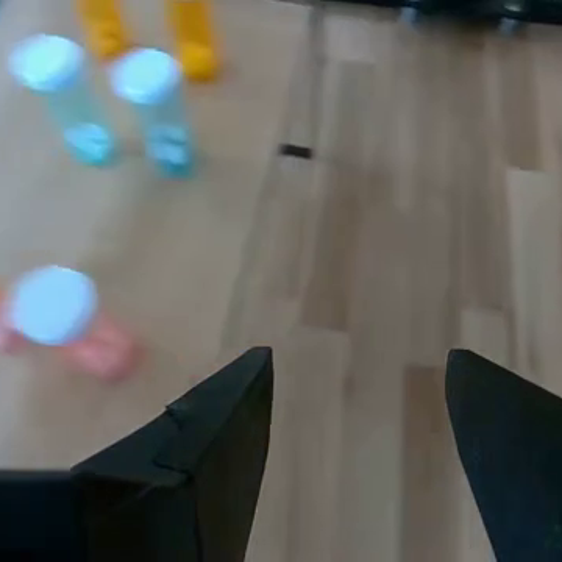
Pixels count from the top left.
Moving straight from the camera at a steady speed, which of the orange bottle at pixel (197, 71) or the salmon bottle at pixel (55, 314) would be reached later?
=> the orange bottle
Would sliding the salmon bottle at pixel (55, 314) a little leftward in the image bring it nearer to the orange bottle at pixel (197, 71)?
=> no
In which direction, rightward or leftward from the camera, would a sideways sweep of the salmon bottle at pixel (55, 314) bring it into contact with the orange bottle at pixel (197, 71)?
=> rightward
